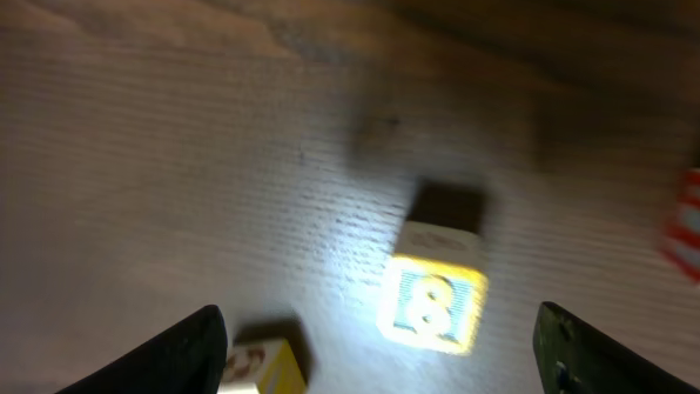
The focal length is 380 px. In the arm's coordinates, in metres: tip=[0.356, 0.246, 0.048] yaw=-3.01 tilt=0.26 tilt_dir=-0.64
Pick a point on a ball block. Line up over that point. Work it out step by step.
Ball block: pixel (262, 385)
Going straight down, the gripper lands at: (387, 290)
Offset right in the image ≈ -0.051 m
Offset up in the image ≈ -0.051 m
Image right, in the arm's axes = (cos(yaw), sin(yaw)) = (cos(-3.01), sin(-3.01)) = (-0.991, -0.131)
Image up, in the arm's axes = (-sin(yaw), cos(yaw)) = (0.131, -0.991)
Move = offset right × image right + offset up × image up = -0.051 × (-0.991, -0.131) + (-0.051) × (0.131, -0.991) = (0.044, 0.057) m
Target = tip + move = (0.356, 0.246) + (0.044, 0.057) = (0.400, 0.303) m
Length of the move = √(0.044² + 0.057²) = 0.072 m
Lined up before the move (within 0.02 m)? 0.072 ≥ 0.02, so no
